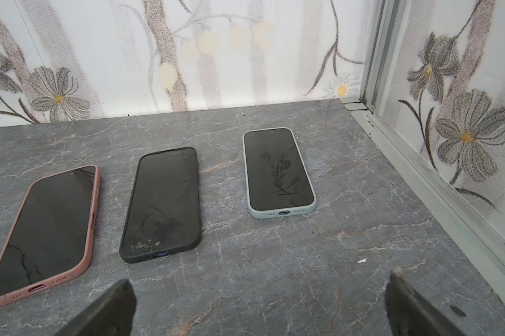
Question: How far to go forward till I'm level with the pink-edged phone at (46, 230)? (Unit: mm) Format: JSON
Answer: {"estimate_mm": 131}

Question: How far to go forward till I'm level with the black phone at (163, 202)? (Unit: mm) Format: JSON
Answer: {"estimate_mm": 160}

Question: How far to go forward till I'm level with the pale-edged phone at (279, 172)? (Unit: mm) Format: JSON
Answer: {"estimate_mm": 199}

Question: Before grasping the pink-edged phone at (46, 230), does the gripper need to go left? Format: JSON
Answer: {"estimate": true}

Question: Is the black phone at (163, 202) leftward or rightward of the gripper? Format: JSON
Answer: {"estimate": "left"}

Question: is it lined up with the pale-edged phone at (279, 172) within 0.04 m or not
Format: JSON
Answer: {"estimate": false}

